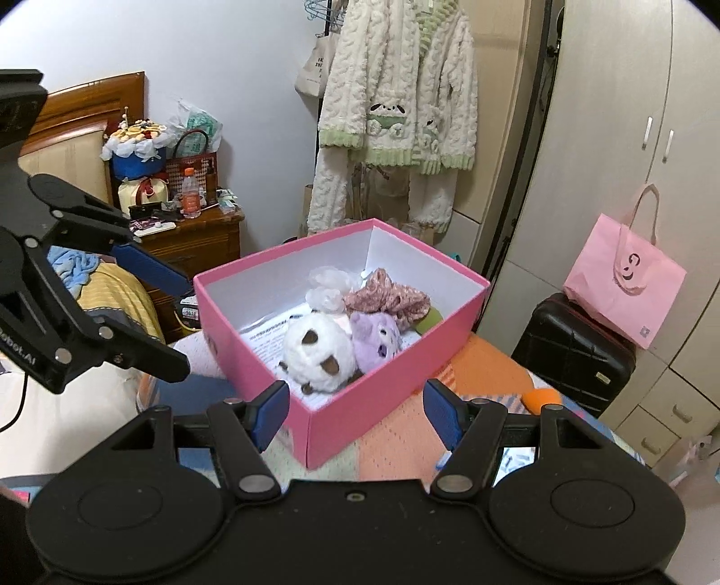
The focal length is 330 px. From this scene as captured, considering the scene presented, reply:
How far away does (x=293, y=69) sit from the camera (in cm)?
116.3

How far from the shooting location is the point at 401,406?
368mm

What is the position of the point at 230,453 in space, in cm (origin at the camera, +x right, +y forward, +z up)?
(-2.8, 6.8, -3.2)

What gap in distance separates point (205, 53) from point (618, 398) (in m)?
1.99

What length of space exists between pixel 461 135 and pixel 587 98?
454 mm

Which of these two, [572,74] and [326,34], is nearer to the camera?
[572,74]

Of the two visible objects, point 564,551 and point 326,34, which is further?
point 326,34

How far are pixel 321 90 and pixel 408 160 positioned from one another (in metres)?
0.55

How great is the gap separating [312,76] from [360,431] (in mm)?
1389

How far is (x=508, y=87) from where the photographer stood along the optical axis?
0.87m

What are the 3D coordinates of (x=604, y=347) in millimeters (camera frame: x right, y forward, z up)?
(669, 711, -93)

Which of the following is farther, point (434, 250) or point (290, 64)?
point (290, 64)

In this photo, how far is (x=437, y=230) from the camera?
129.9 centimetres

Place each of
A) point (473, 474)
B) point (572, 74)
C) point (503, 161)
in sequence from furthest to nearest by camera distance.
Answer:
point (503, 161)
point (572, 74)
point (473, 474)

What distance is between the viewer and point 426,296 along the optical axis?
430 mm

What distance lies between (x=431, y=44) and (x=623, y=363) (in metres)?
1.08

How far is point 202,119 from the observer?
3.300 ft

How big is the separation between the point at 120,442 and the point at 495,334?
4.212 feet

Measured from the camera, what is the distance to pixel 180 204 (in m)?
1.01

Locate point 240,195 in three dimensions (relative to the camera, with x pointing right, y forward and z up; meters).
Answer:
(-0.520, 1.405, 0.537)

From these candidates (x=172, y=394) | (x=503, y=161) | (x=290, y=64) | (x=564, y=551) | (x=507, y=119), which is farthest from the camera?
(x=290, y=64)

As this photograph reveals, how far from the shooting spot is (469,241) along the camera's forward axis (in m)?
1.27

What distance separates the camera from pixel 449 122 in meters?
0.95
